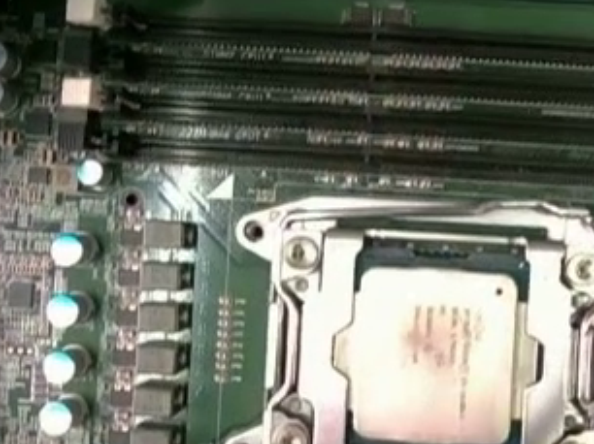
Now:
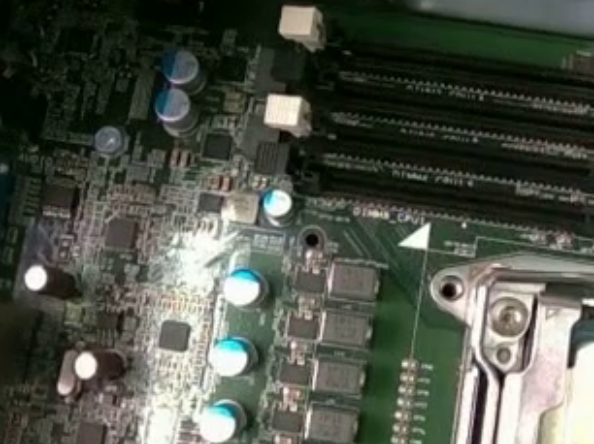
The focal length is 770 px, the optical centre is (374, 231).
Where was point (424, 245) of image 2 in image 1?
[229, 195]
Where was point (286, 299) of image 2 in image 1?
[113, 254]
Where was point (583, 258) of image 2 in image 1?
[369, 194]
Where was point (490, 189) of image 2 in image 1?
[283, 139]
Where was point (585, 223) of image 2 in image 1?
[369, 163]
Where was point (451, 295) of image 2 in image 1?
[255, 237]
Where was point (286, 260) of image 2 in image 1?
[110, 220]
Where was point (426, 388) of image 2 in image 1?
[241, 319]
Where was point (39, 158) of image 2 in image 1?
out of view
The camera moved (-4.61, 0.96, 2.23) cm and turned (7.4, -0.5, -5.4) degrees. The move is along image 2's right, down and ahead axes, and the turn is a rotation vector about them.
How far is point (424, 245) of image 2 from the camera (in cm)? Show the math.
Same point in image 1: (229, 195)
Lens distortion: small
Without the rotation = (229, 195) rotated by (-7.4, 0.5, 5.4) degrees = (235, 281)
Parallax in x = 235 - 424 = -189 px
Pixels from centre = 235 - 374 = -139 px
Depth = (focal length · move right - pixels from centre · move ahead) / parallax = (770 · (-4.61) - (-139) · 2.23) / (-189) = (-3549.7 - (-309.97)) / (-189) = -3239.73 / (-189) = 17.1 cm
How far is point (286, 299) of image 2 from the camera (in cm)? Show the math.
Same point in image 1: (113, 254)
Lens distortion: small
Without the rotation = (113, 254) rotated by (-7.4, 0.5, 5.4) degrees = (112, 329)
Parallax in x = 112 - 286 = -174 px
Pixels from centre = 112 - 374 = -262 px
Depth = (focal length · move right - pixels from centre · move ahead) / parallax = (770 · (-4.61) - (-262) · 2.23) / (-174) = (-3549.7 - (-584.26)) / (-174) = -2965.44 / (-174) = 17.0 cm
